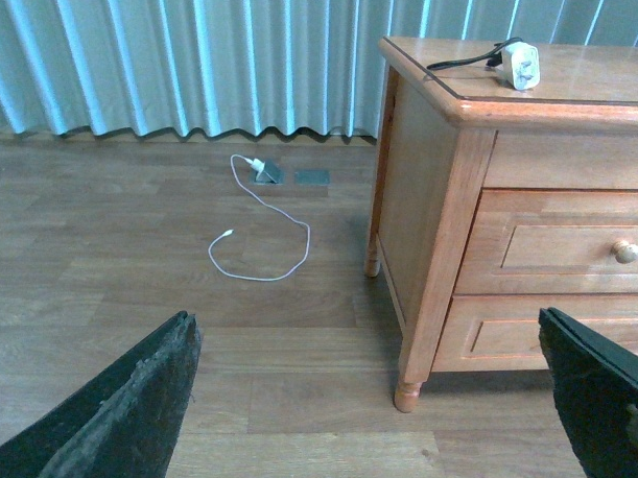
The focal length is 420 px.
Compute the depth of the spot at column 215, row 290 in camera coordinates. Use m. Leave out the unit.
0.947
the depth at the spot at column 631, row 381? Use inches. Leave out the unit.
2.9
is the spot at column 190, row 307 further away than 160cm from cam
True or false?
False.
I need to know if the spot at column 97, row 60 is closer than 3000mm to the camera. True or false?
True.
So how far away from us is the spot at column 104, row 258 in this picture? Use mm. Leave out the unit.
1047
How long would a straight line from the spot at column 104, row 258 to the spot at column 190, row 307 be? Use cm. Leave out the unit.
31.6
